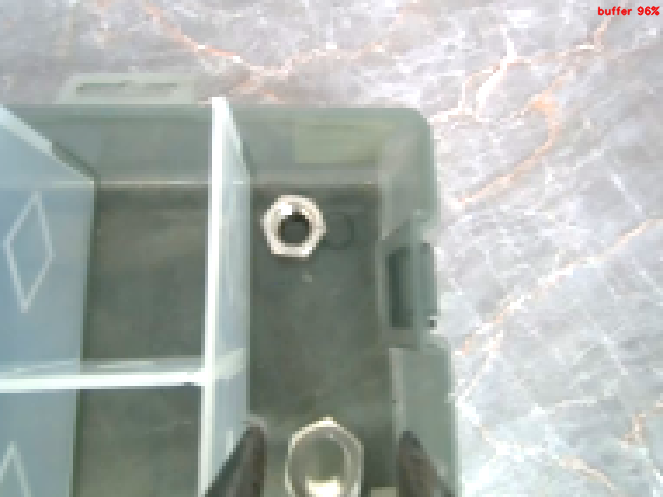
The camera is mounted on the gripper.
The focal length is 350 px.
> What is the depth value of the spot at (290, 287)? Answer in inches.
5.6
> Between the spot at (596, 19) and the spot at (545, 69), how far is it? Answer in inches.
1.7
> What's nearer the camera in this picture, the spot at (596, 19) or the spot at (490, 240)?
spot at (490, 240)
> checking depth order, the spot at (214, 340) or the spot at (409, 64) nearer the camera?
spot at (214, 340)
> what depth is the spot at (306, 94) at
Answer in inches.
6.3
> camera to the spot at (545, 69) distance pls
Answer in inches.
6.8
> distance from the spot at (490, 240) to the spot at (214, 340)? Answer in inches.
4.9
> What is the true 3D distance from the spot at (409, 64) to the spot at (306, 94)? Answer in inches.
2.1
